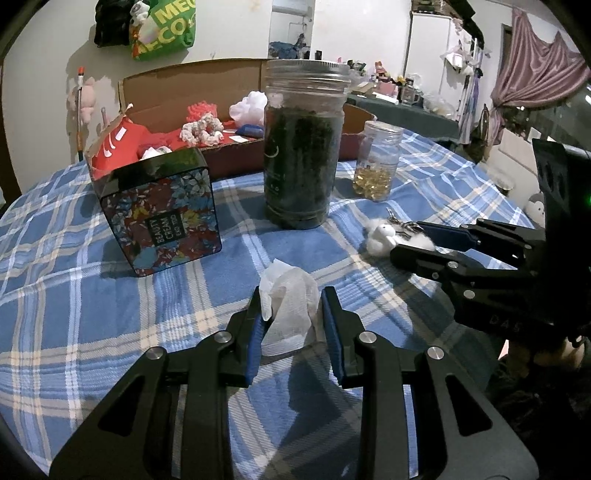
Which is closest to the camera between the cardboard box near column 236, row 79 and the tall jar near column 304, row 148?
tall jar
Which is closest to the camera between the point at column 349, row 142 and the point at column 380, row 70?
point at column 349, row 142
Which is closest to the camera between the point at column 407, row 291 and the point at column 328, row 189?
point at column 407, row 291
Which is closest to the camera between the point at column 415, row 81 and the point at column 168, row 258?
point at column 168, row 258
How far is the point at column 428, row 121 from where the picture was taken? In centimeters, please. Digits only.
107.4
